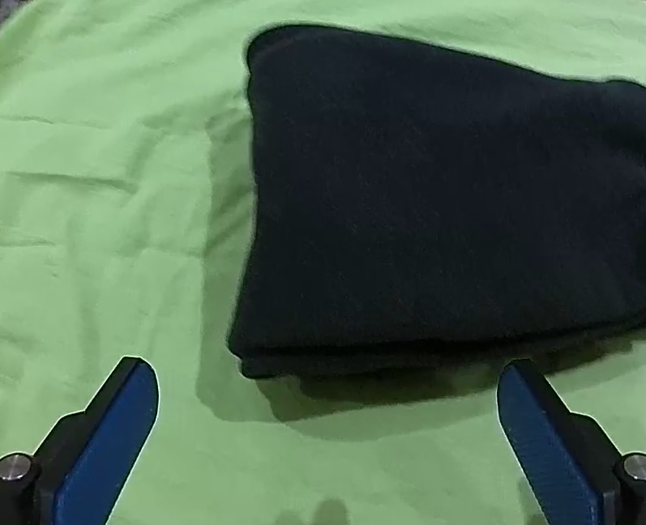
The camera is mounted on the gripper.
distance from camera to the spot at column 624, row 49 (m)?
approximately 0.368 m
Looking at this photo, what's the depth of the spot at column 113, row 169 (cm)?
approximately 25.4 cm
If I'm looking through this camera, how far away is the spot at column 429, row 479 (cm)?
approximately 19.9 cm
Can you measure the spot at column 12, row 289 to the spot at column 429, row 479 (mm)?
approximately 214 mm
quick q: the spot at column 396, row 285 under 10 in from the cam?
yes
